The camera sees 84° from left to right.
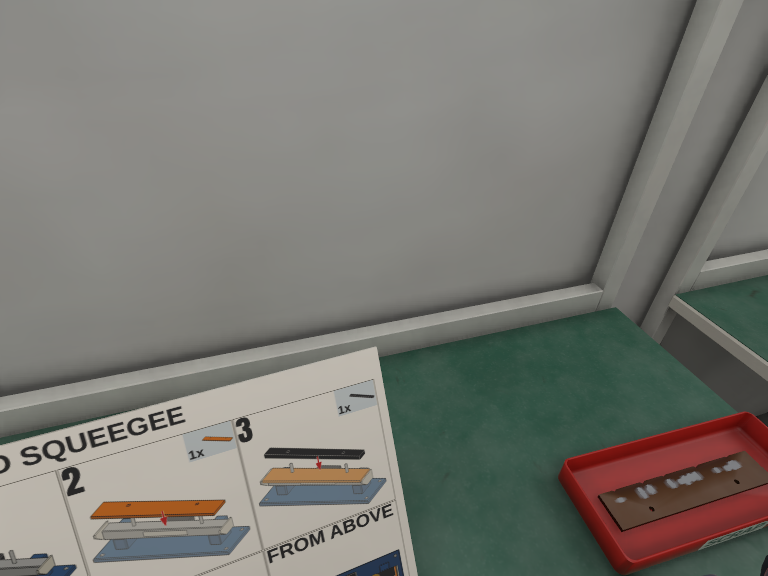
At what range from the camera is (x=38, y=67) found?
1.442ft

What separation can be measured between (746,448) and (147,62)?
36.99 inches

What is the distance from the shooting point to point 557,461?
61.0 centimetres

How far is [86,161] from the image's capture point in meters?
0.501

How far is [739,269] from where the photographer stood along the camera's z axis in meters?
0.955

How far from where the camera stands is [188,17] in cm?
45.2

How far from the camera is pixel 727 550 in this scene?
519mm

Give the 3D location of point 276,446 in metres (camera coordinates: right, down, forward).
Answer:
(-0.099, 0.146, 0.393)

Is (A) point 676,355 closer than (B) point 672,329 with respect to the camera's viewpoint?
No

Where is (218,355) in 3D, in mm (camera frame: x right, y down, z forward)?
(-271, 111, 698)

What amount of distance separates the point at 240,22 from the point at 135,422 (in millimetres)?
421

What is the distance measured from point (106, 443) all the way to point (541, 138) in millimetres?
674

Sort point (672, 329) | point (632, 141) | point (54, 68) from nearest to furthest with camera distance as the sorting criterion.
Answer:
point (54, 68) → point (632, 141) → point (672, 329)

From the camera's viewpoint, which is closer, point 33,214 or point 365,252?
point 33,214

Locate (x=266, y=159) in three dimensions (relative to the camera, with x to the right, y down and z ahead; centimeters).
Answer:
(-15.5, -16.9, 56.1)

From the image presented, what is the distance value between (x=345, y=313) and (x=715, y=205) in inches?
29.19

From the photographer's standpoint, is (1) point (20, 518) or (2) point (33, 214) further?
(2) point (33, 214)

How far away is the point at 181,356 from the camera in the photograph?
706 mm

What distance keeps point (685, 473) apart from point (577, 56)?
601 millimetres

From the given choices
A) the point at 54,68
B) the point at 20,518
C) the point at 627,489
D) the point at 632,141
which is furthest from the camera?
the point at 632,141

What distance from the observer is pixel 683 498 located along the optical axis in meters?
0.559

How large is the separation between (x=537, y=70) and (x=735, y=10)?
0.273 meters

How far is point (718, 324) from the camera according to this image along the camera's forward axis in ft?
2.799
